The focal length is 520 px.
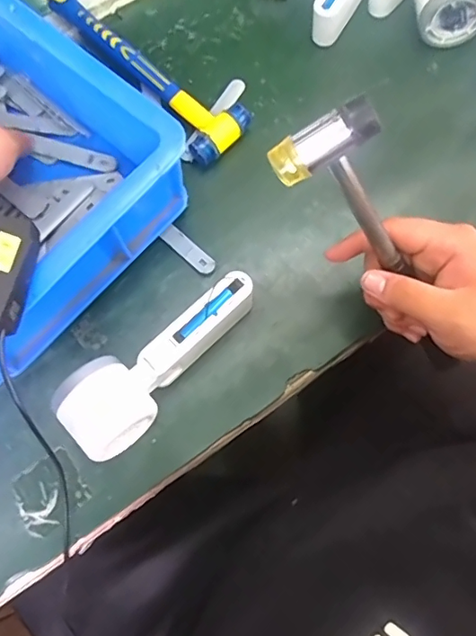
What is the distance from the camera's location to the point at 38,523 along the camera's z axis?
0.38 meters

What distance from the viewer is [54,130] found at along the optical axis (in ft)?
1.53

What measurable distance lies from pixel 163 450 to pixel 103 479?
50 mm

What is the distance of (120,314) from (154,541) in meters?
0.24

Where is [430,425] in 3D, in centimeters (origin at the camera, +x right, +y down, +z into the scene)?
(18.0, 10.0, 48.5)

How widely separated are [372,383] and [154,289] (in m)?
0.23

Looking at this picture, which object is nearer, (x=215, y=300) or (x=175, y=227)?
(x=215, y=300)

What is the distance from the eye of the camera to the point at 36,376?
1.373 feet

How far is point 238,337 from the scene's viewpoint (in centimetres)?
41.4

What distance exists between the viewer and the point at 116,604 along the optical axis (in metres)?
0.48

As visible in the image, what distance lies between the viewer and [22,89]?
0.48 meters

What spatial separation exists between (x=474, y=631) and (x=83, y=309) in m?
0.34

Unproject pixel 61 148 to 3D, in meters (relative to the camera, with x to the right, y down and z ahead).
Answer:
(-0.157, -0.150, 0.463)

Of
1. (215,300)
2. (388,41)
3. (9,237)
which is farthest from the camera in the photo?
(388,41)

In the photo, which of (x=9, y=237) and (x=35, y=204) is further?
(x=35, y=204)

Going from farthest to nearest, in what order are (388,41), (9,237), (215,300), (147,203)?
(388,41) → (147,203) → (215,300) → (9,237)

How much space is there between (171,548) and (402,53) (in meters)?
0.52

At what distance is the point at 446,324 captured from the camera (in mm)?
330

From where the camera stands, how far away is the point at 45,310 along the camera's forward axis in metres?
0.41

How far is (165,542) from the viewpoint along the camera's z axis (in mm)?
511

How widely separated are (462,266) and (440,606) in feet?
0.66

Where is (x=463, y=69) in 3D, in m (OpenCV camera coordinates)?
(0.207, -0.228, 0.479)

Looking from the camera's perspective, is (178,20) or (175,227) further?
(178,20)
